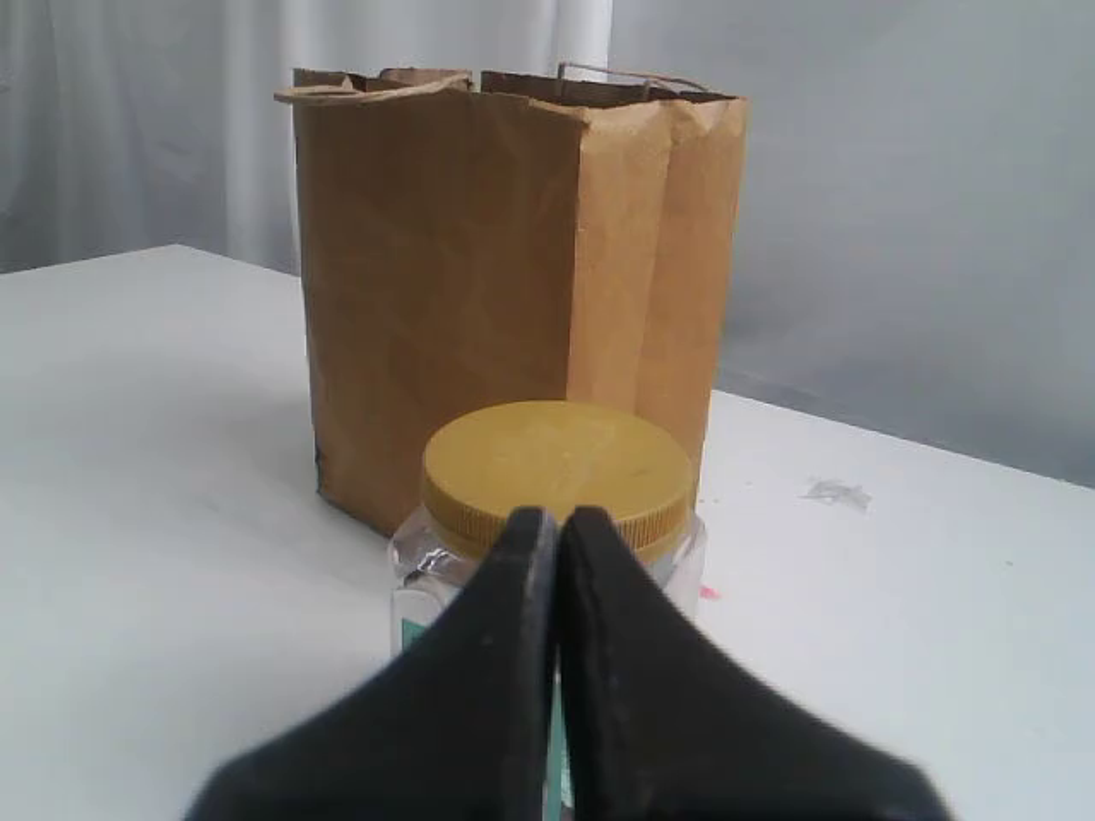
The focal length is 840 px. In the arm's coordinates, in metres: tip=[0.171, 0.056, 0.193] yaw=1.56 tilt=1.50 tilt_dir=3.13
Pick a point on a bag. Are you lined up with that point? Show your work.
Bag: at (515, 283)
Going straight down, the gripper lands: below the picture
Error right in the picture ≈ -0.010 m
Error up in the picture ≈ 0.278 m
Picture right, in the arm's axes = (cos(yaw), sin(yaw)) = (cos(1.56), sin(1.56)) = (0.011, 1.000)
Picture up, in the arm's axes = (-sin(yaw), cos(yaw)) = (-1.000, 0.011)
Move = error right × picture right + error up × picture up = -0.010 × (0.011, 1.000) + 0.278 × (-1.000, 0.011) = (-0.278, -0.007) m
Goal = tip + move = (0.171, 0.056) + (-0.278, -0.007) = (-0.107, 0.049) m
Length of the move = √((-0.278)² + (-0.007)²) = 0.278 m
Lined up (within 0.02 m)? 0.278 ≥ 0.02, so no
